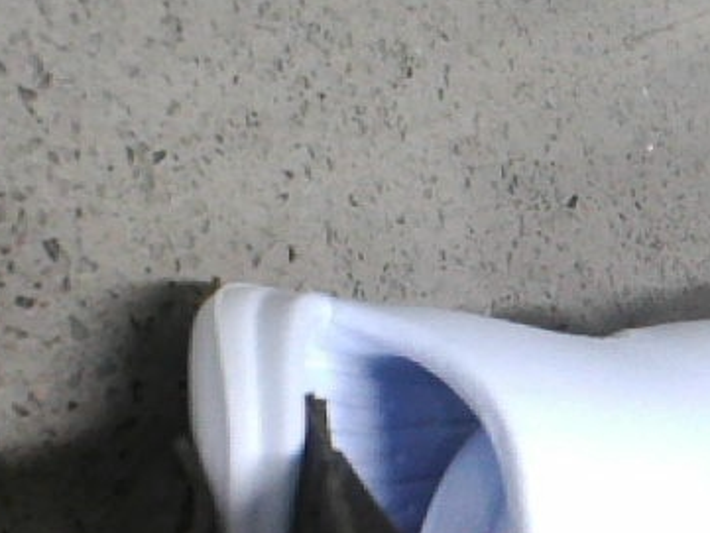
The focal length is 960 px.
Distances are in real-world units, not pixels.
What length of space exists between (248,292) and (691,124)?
216mm

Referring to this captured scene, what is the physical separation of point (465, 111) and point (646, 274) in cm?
8.0

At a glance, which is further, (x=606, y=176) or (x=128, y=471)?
(x=606, y=176)

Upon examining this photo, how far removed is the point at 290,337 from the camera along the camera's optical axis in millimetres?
132

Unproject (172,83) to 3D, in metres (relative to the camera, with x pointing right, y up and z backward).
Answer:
(-0.029, 0.030, -0.154)

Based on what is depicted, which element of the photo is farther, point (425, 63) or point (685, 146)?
point (685, 146)

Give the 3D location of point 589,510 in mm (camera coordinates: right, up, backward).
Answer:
(36, -38, -155)

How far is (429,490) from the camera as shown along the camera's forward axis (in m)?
0.17

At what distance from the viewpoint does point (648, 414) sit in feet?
0.57

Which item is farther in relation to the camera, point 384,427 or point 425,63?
point 425,63

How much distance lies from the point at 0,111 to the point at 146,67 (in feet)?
0.09

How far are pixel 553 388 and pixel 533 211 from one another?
0.255 feet

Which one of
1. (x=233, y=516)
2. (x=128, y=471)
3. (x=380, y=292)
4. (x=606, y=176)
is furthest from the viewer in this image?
(x=606, y=176)

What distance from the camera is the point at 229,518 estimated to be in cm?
11.2

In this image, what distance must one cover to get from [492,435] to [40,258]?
0.241 feet

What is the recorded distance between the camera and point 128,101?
147 millimetres

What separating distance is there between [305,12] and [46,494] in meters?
0.10

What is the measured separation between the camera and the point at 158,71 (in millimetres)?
153

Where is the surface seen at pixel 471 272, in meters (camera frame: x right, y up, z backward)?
(0.024, -0.001, -0.206)

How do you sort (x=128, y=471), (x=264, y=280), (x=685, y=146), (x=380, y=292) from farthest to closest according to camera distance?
(x=685, y=146), (x=380, y=292), (x=264, y=280), (x=128, y=471)

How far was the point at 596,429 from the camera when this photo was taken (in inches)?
6.38

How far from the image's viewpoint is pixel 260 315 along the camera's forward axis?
135 mm

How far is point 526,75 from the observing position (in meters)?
0.24
